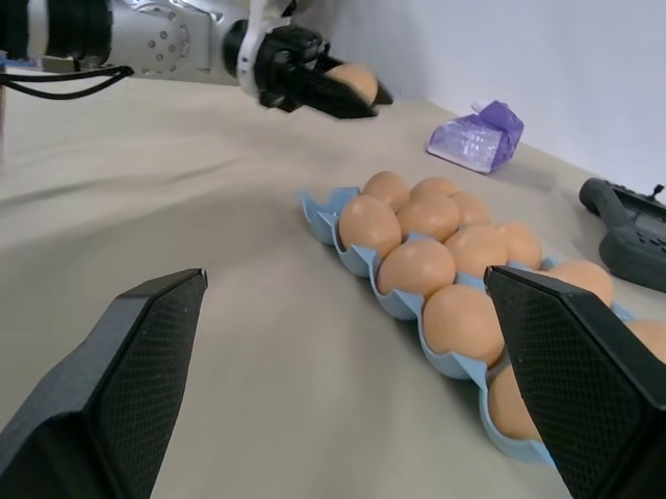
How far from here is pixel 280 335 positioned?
0.741ft

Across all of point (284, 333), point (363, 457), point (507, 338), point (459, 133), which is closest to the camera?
point (507, 338)

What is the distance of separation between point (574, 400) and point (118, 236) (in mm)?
280

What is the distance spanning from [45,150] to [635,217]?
589mm

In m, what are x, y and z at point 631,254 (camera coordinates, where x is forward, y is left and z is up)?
(0.360, -0.269, -0.006)

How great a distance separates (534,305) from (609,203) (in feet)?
1.518

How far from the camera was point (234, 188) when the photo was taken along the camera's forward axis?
37.2 cm

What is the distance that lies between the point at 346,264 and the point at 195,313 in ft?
0.634

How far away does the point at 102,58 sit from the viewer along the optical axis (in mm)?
277

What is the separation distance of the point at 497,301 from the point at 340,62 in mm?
286

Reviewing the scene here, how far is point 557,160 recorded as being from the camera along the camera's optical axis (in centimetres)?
71.6

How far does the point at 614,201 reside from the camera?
44.6 cm

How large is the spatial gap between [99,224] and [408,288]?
215 millimetres

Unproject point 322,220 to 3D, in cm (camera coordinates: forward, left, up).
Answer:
(29.7, 0.4, 1.9)

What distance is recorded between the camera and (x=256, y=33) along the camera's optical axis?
11.97 inches

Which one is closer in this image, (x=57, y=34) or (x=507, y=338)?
(x=507, y=338)

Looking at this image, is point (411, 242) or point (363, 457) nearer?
point (363, 457)

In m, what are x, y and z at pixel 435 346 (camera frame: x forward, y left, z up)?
(0.211, -0.056, -0.051)

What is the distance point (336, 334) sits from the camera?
23.6cm

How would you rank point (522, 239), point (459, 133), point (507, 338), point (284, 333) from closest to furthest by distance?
point (507, 338)
point (284, 333)
point (522, 239)
point (459, 133)

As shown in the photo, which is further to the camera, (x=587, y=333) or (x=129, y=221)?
(x=129, y=221)

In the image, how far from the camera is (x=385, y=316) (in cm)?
25.9

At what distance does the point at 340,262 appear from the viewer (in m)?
0.303
